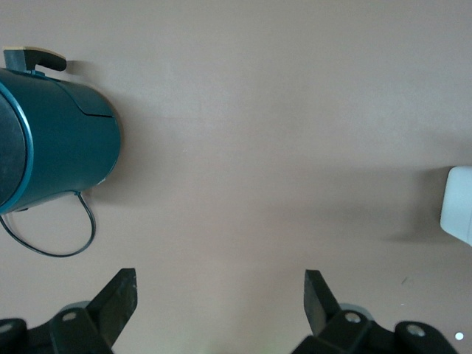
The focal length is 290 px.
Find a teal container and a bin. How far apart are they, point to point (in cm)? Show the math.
Teal container: at (55, 152), depth: about 42.2 cm
Bin: at (458, 209), depth: about 54.6 cm
Gap across the image: about 70.3 cm
Depth gap = 54.6 - 42.2 = 12.4 cm
Distance = sqrt(gap across the image^2 + depth gap^2) = sqrt(70.3^2 + 12.4^2) = 71.4 cm
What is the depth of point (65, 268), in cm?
67.7
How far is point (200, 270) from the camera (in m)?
0.66
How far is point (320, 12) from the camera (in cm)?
55.7
